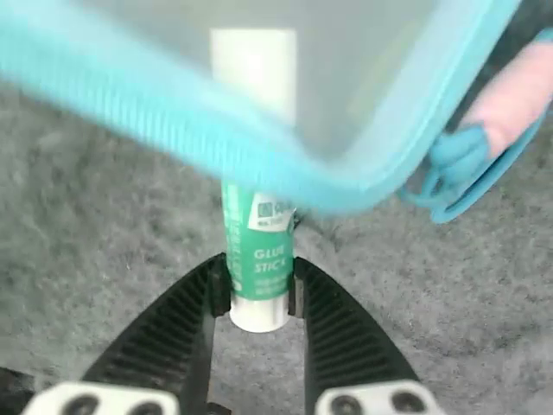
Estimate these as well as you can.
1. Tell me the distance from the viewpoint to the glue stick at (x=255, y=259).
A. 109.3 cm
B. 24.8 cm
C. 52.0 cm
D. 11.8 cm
D
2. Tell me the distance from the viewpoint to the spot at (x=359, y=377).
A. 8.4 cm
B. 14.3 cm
A
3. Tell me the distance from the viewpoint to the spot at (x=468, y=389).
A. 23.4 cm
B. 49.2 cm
A
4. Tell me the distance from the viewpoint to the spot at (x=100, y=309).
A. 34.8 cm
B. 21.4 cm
B
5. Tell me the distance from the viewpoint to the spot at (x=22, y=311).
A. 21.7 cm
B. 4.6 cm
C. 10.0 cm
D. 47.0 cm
A
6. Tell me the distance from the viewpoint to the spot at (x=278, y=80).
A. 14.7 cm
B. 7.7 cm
A
